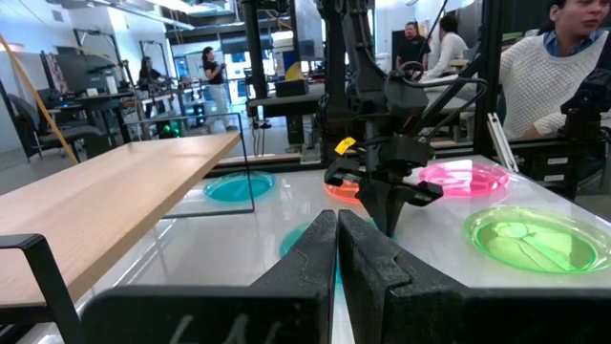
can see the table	yes
